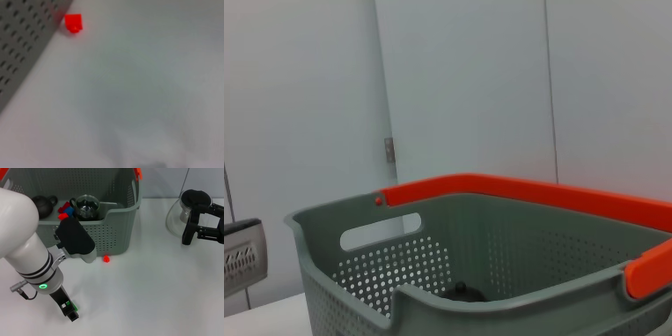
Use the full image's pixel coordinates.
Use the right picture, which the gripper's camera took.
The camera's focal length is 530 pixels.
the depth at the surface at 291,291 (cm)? It's roughly 85.0 centimetres from the lens.
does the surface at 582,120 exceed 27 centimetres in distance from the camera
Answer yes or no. Yes.
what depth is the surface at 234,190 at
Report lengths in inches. Its depth is about 30.8 inches.
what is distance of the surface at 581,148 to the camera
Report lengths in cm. 54.3 centimetres.
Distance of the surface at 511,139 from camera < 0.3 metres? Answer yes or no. No.
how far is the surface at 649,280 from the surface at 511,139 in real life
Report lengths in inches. My estimate is 12.0 inches.
